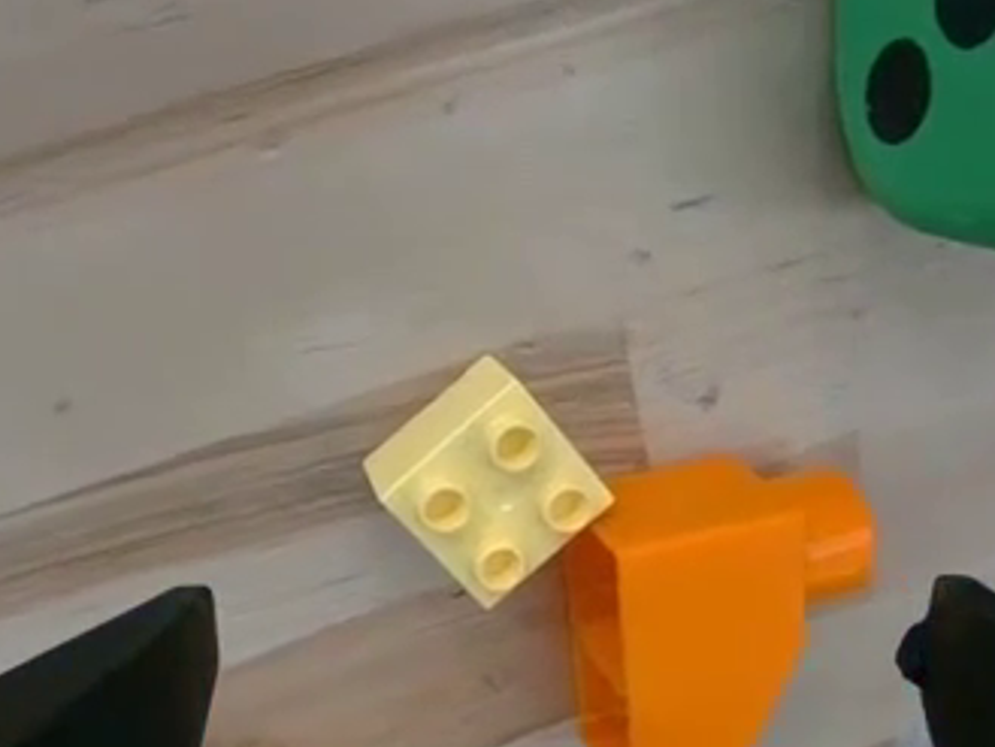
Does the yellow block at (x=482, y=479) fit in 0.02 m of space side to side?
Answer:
No.
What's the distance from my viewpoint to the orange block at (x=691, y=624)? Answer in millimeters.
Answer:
The camera sees the orange block at (x=691, y=624) at a depth of 177 mm.
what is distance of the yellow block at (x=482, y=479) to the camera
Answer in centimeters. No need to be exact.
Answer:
The yellow block at (x=482, y=479) has a depth from the camera of 17 cm.
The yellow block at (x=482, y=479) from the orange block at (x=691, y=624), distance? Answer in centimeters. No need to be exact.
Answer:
The actual distance between the yellow block at (x=482, y=479) and the orange block at (x=691, y=624) is close to 5 cm.
